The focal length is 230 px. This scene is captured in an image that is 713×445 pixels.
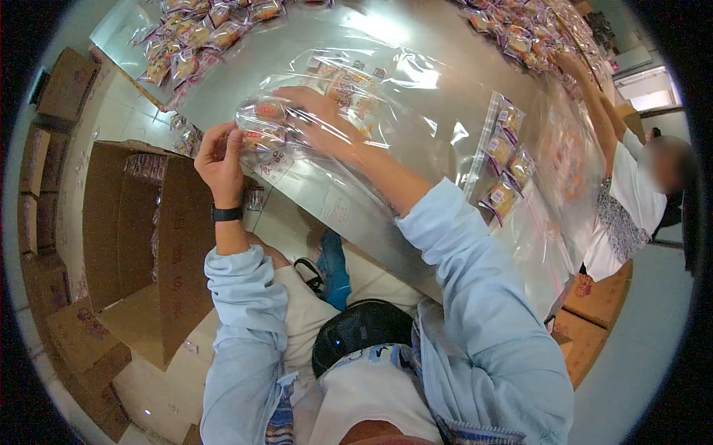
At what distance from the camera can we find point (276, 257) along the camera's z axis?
0.460 meters

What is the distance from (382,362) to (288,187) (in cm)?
30.6

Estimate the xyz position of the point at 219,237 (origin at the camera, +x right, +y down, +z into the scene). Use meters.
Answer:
(-0.213, 0.028, 0.322)

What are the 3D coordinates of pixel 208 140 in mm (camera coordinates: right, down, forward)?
(-202, -113, 262)

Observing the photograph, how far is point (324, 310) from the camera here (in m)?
0.458

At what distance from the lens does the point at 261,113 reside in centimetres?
28.5

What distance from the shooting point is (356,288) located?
469 millimetres

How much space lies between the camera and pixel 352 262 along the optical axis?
468mm

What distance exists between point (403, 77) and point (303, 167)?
0.255 metres

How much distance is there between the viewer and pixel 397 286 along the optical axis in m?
0.438

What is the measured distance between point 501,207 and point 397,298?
0.284 metres

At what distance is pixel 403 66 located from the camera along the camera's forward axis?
1.187 ft

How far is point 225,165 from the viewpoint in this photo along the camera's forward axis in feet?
0.920

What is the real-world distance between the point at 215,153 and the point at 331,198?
196 millimetres

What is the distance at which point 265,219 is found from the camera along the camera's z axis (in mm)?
959

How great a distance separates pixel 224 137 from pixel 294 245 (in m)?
0.773

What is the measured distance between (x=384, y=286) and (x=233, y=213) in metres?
0.310

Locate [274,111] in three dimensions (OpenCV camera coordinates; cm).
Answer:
(-11.1, -15.6, 28.7)
